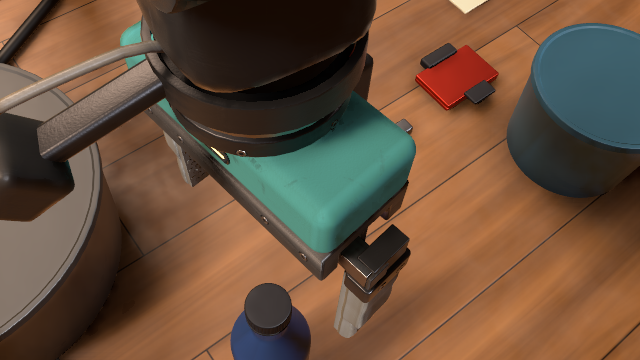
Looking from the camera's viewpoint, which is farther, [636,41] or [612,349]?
[636,41]

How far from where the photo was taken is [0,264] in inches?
18.59

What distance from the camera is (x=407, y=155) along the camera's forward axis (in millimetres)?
198

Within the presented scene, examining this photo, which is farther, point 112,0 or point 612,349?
point 112,0

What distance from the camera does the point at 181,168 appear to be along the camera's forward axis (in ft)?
1.06

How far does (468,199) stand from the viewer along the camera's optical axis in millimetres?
670

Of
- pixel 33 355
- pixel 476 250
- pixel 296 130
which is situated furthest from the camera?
pixel 476 250

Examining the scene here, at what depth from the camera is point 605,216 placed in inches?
26.29

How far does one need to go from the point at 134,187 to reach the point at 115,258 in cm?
9.4

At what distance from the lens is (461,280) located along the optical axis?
621mm

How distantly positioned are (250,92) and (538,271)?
1.770 ft

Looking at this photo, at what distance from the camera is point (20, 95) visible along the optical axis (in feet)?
0.51

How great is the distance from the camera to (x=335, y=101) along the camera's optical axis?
0.18 meters

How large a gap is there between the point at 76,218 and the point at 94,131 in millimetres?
354

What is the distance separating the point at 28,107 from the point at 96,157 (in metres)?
0.09

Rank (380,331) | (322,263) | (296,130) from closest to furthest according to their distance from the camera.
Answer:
(296,130) < (322,263) < (380,331)

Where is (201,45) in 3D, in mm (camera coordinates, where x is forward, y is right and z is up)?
(148, -29, 33)

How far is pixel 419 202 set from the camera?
66.5cm

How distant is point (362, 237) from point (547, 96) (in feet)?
1.45

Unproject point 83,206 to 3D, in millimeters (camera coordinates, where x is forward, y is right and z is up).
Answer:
(501, -199, -22)

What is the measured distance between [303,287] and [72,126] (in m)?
0.46

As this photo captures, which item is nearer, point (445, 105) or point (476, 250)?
point (476, 250)

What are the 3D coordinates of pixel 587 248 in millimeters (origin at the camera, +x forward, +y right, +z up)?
(647, 291, -74)
